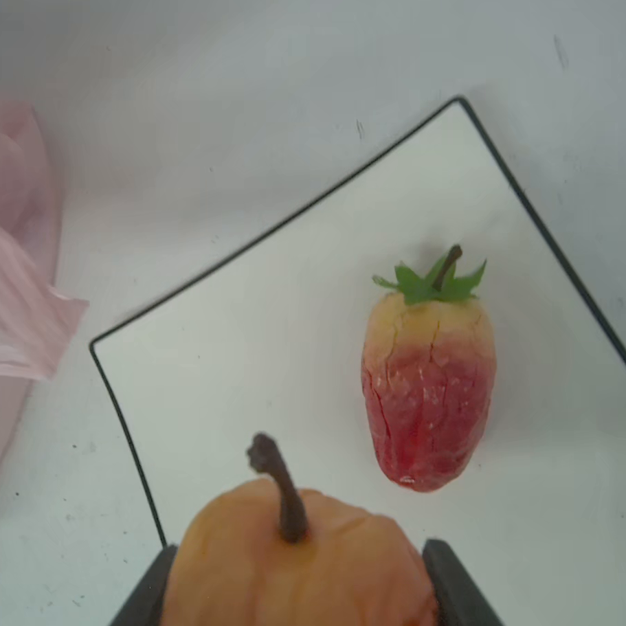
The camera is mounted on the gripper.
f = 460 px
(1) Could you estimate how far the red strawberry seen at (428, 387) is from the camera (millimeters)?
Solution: Along the camera's viewing axis, the red strawberry seen at (428, 387) is 164 mm out.
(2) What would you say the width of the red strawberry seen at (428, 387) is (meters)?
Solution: The red strawberry seen at (428, 387) has a width of 0.049 m.
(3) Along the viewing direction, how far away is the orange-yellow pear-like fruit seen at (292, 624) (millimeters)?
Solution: The estimated depth of the orange-yellow pear-like fruit seen at (292, 624) from the camera is 70 mm.
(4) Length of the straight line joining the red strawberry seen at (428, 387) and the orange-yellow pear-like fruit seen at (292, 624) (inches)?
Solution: The segment joining the red strawberry seen at (428, 387) and the orange-yellow pear-like fruit seen at (292, 624) has a length of 4.3 in.
